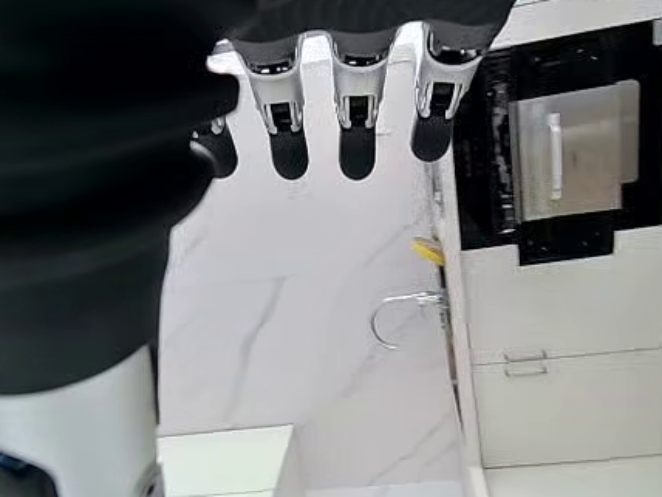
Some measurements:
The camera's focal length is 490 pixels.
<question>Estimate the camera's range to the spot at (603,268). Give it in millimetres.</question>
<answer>The camera is 1347 millimetres from the spot at (603,268).</answer>
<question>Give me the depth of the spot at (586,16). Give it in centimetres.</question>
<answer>I'd estimate 115 centimetres.</answer>
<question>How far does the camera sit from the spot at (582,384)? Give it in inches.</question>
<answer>I'd estimate 58 inches.</answer>
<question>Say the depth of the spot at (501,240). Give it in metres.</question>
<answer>Roughly 1.32 metres.</answer>
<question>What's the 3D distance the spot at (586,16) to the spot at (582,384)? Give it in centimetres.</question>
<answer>Around 102 centimetres.</answer>
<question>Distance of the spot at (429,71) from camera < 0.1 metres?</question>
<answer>No.</answer>
